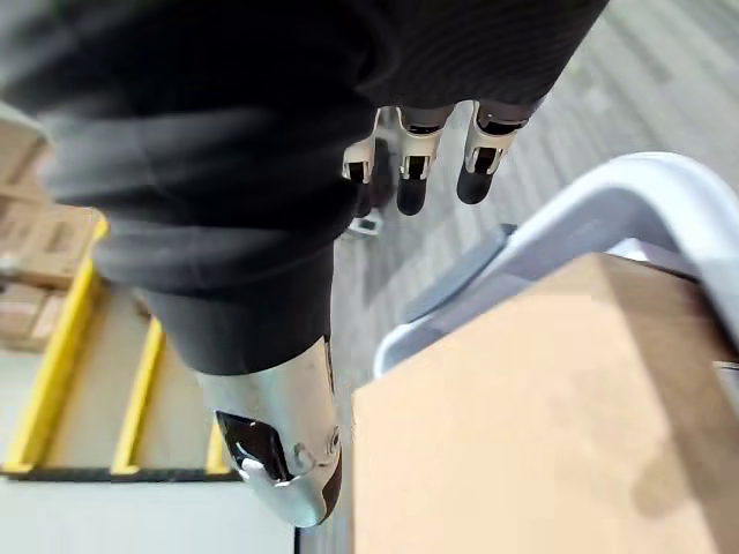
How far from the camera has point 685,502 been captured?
0.126 metres

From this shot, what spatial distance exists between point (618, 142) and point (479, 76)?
86.2 centimetres

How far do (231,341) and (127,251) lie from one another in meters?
0.023

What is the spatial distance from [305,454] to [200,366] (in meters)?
0.035

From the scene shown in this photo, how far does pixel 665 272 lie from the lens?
0.179 meters

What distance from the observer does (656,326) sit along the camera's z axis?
159mm

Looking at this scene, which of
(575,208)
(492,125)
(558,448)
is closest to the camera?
(492,125)

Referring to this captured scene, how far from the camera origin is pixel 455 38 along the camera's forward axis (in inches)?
2.53

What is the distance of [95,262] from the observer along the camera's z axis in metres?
0.059

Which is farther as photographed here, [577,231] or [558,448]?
[577,231]

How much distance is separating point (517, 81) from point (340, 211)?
2.18 inches

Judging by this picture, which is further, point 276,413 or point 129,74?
point 276,413

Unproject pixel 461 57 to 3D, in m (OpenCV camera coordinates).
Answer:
(0.020, -0.046, 0.069)

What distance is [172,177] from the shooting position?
4.7 cm

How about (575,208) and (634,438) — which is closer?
(634,438)

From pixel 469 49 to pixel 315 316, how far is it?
0.061 meters

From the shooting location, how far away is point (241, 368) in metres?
0.069

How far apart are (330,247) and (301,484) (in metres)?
0.062

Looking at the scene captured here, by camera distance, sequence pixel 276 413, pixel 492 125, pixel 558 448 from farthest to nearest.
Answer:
1. pixel 558 448
2. pixel 492 125
3. pixel 276 413

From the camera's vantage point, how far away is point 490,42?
0.067 m

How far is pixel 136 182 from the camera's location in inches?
1.90

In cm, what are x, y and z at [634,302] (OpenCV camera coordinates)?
(12.8, 0.6, 16.3)

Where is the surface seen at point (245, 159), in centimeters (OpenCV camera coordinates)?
(-1.6, -1.8, 4.8)
